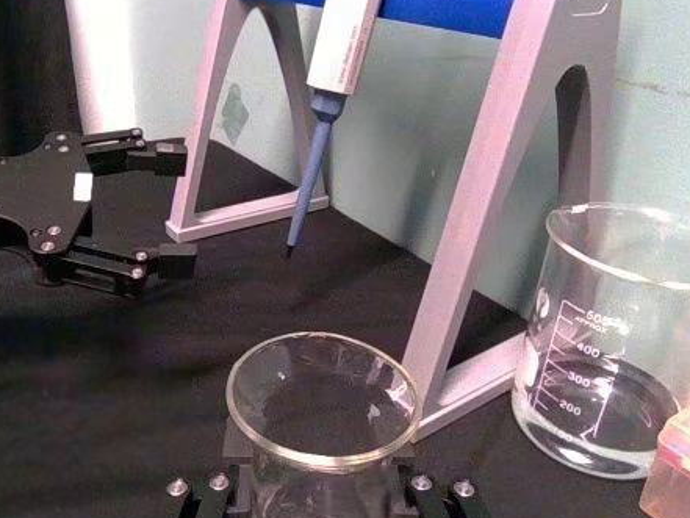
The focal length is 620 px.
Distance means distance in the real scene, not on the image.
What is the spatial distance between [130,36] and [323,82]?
0.715 meters

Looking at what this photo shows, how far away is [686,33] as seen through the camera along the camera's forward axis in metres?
0.336

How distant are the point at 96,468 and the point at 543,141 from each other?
333 mm

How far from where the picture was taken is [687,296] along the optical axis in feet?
0.905

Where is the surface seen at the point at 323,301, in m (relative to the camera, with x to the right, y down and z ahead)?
(-0.017, 0.031, 0.462)

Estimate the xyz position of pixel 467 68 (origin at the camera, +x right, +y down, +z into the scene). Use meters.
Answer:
(0.089, -0.140, 0.455)

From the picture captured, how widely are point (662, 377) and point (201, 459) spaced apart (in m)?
0.226

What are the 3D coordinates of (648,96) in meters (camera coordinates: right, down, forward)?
(0.170, -0.092, 0.359)

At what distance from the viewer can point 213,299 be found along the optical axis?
1.468ft

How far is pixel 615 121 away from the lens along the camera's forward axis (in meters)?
0.376

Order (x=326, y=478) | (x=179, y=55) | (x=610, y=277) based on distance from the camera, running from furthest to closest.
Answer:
(x=179, y=55) → (x=610, y=277) → (x=326, y=478)

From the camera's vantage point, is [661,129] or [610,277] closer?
[610,277]

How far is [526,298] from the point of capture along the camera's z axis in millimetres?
462

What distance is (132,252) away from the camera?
283mm

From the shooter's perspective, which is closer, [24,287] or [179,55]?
[24,287]

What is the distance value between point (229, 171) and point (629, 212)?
0.453 meters

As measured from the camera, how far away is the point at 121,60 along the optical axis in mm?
952

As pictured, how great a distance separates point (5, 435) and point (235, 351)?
142 millimetres

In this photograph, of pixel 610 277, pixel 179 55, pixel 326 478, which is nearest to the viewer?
pixel 326 478

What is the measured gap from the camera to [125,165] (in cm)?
33.8

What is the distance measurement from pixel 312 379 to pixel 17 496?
0.668 ft

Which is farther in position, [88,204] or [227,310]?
[227,310]

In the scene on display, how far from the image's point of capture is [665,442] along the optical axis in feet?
0.970
